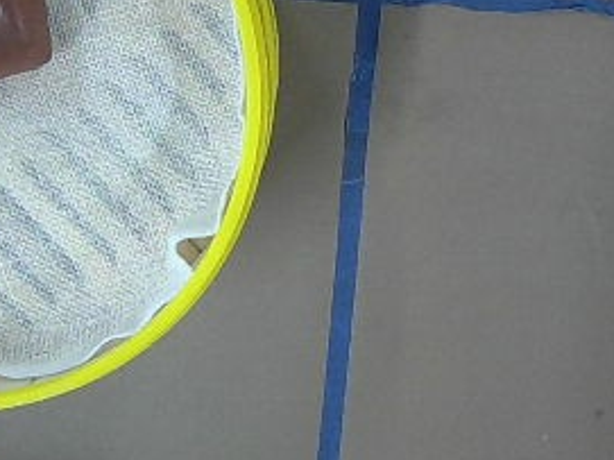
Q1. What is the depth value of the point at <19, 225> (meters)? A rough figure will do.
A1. 0.38

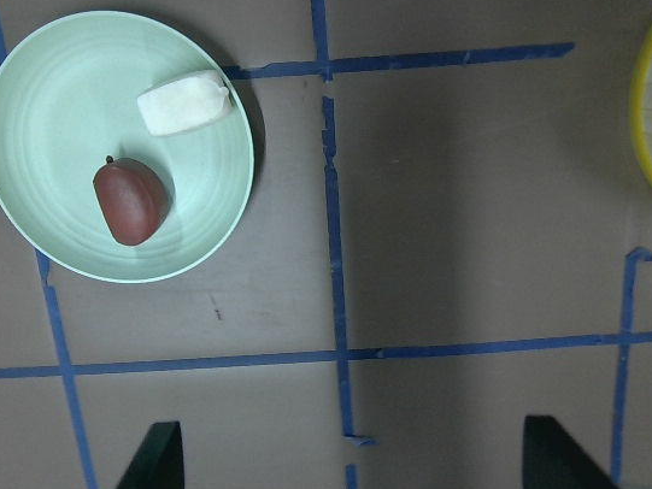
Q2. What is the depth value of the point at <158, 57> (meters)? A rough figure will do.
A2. 0.40

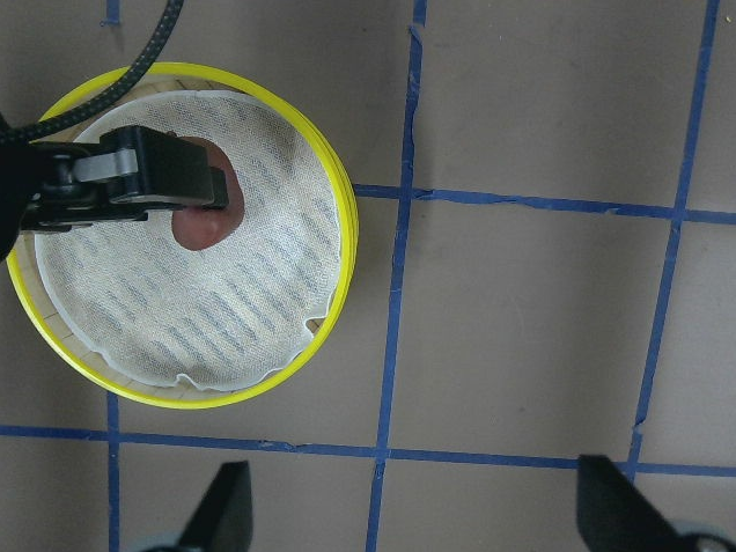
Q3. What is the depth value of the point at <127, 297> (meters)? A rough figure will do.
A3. 0.38

